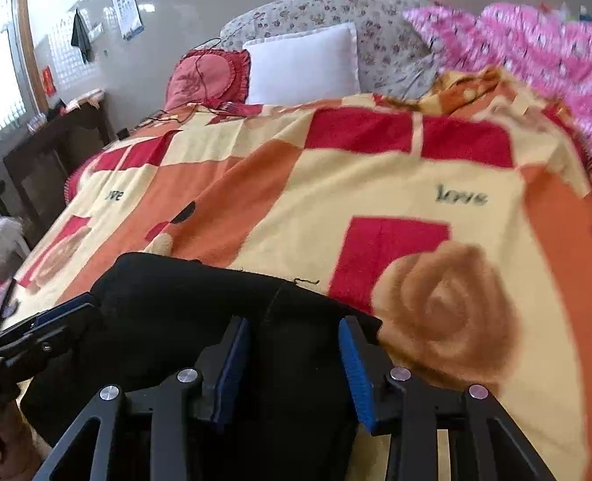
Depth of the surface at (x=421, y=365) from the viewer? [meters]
~0.123 m.
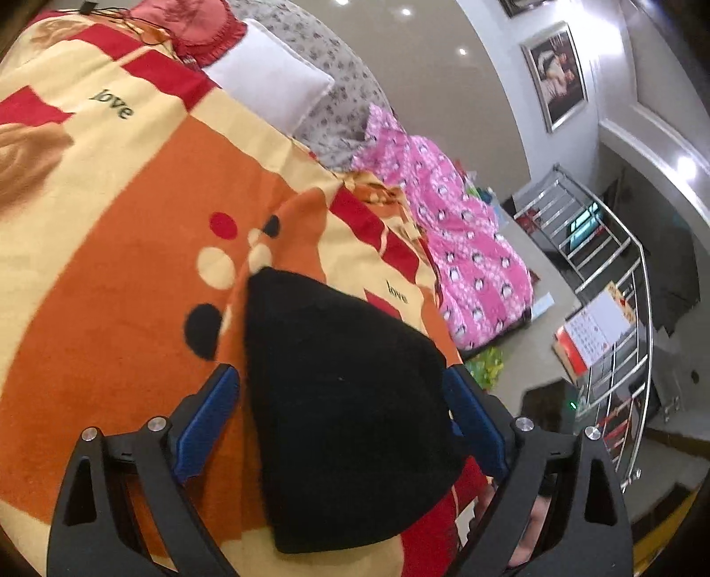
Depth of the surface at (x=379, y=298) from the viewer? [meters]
~0.371 m.
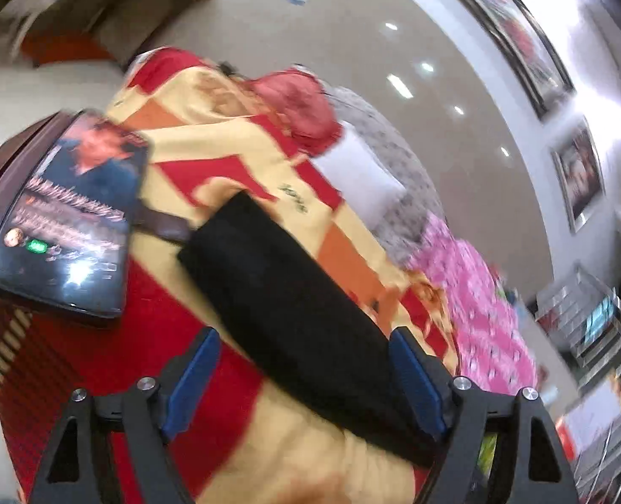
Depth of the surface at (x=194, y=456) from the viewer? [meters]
~0.083 m.
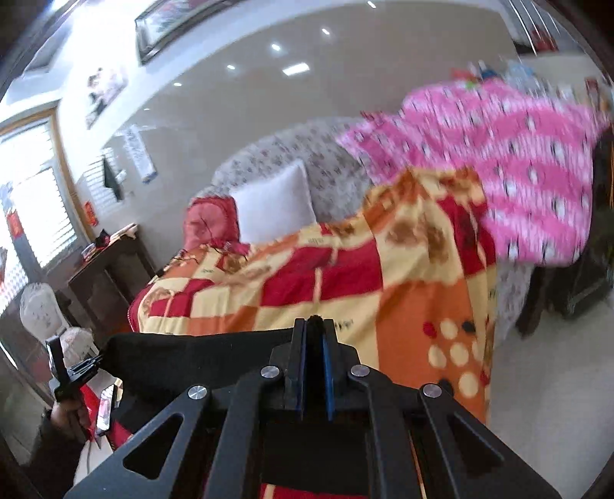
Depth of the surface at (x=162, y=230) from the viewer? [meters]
~1.688 m.
